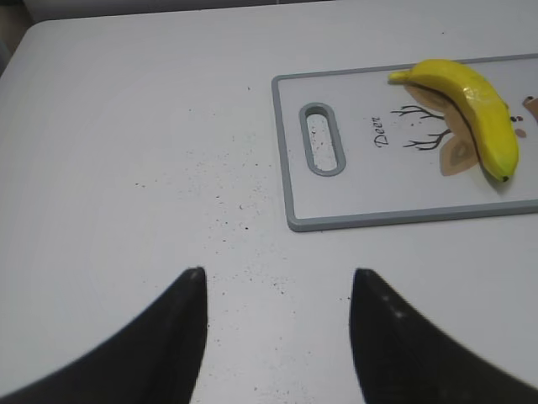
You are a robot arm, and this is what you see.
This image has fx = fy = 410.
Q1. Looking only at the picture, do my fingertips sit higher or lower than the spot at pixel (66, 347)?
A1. Higher.

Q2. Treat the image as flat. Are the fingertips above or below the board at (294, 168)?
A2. Below.

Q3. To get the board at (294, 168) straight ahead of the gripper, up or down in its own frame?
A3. Down.

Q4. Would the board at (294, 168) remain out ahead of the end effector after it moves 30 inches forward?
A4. No.

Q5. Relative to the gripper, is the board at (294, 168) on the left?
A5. No.

